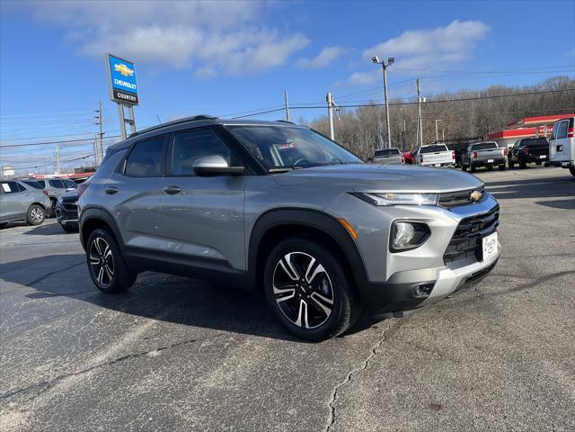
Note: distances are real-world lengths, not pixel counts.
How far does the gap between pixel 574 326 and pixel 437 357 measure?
1.25m

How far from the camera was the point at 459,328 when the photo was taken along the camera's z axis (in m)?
3.50

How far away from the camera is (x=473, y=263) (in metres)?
3.15

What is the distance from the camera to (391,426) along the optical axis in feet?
7.70

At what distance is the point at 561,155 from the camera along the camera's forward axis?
13859 millimetres

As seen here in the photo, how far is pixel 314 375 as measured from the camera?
293 cm

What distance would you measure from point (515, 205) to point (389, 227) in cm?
894

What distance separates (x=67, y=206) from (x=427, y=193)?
11.1 metres

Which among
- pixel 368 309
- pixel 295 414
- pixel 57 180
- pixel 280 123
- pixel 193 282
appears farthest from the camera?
pixel 57 180

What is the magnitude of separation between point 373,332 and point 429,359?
60cm

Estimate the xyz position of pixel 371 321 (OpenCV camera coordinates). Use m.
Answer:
(0.72, 0.90, 3.73)

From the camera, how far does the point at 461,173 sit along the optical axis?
11.8 ft

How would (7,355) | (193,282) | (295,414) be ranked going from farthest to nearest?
(193,282) → (7,355) → (295,414)

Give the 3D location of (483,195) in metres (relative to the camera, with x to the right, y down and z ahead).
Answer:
(1.56, -0.16, 3.47)

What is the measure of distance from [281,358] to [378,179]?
1474 millimetres

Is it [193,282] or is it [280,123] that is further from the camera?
[193,282]

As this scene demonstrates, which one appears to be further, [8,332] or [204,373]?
[8,332]

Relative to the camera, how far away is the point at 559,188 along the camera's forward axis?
42.7ft

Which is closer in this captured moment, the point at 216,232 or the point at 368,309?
the point at 368,309

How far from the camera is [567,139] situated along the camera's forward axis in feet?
44.2

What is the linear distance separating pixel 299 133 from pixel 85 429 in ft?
10.3

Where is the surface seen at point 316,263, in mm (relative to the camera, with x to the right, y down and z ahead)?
(215, 348, 3227)

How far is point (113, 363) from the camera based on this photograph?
339 cm
